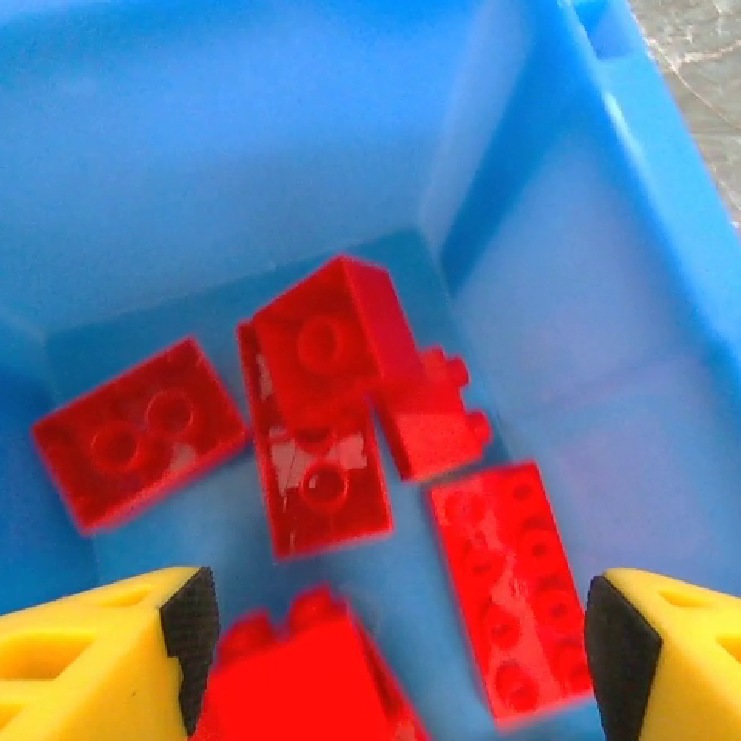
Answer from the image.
If the blue bin seen at (131, 169) were pushed a little toward the left edge of the frame, would it get farther from the centre?
Answer:
Yes.
Should someone behind the camera, looking the same way, grab the blue bin seen at (131, 169) with their right or left hand if they want to reach across their body?
Answer:
Right.
Ignoring the half of the frame that the red lego seen at (162, 423) is in, which half remains to look at, right or left?
Answer:
Right.
